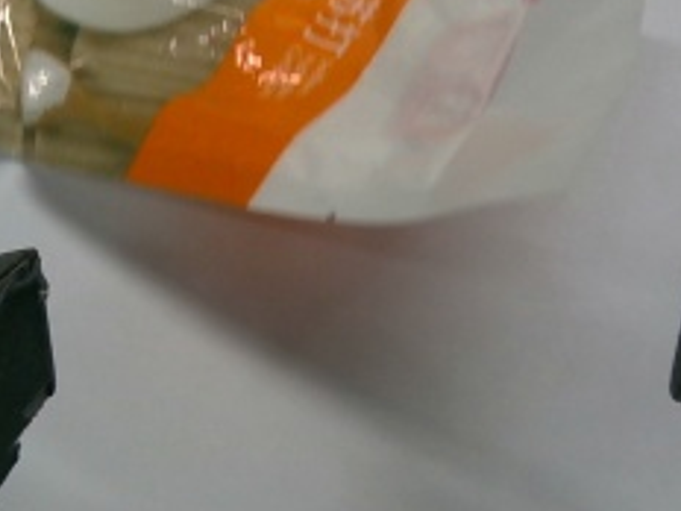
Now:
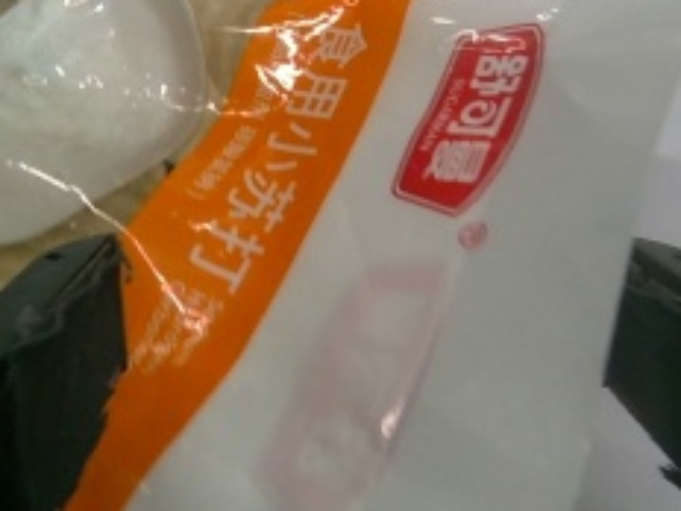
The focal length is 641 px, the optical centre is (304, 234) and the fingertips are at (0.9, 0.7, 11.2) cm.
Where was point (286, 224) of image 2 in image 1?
[377, 16]
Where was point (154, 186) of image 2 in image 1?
out of view
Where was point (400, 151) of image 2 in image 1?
out of view
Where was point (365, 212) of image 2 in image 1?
[443, 1]
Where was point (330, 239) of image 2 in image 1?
[416, 17]
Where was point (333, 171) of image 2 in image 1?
out of view
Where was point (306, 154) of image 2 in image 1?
out of view
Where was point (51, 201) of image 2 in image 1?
[174, 2]
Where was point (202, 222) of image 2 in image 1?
[309, 17]
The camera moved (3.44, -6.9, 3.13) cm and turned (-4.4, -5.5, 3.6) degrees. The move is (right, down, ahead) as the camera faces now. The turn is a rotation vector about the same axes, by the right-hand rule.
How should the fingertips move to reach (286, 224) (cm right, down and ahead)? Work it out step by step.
Same point in image 1: (377, 16)
Lens distortion: small
Corrected for the turn = (377, 16) rotated by (4.4, 5.5, -3.6) degrees = (427, -51)
Disparity in y = -51 - 224 = -275 px
Pixels from centre = -51 - 234 = -285 px
Depth = (focal length * move down - pixels from centre * move ahead) / disparity = (641 * (-6.9) - (-285) * 3.13) / (-275) = (-4422.9 - (-892.05)) / (-275) = -3530.85 / (-275) = 12.8 cm
Right of the camera = (x - centre x) * depth / focal length = (286 - 304) * 12.8 / 641 = -0.4 cm
Down from the camera = (y - centre y) * depth / focal length = (224 - 234) * 12.8 / 641 = -0.2 cm
From the fingertips = (right, down, depth) - fingertips = (-0.4, -0.2, 12.8) - (0.9, 0.7, 11.2) = (-1.3, -0.9, 1.6) cm
Between the fingers? no
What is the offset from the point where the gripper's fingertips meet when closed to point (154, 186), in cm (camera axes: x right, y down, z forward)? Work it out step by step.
Same point in image 1: out of view, so can't triangulate
Depth by eye ≈ 14.0 cm
Right of the camera = (x - centre x) * depth / focal length = (154 - 304) * 14.0 / 641 = -3.3 cm
Down from the camera = (y - centre y) * depth / focal length = (186 - 234) * 14.0 / 641 = -1.0 cm
From the fingertips = (right, down, depth) - fingertips = (-3.3, -1.0, 14.0) - (0.9, 0.7, 11.2) = (-4.2, -1.7, 2.8) cm
Between the fingers? no
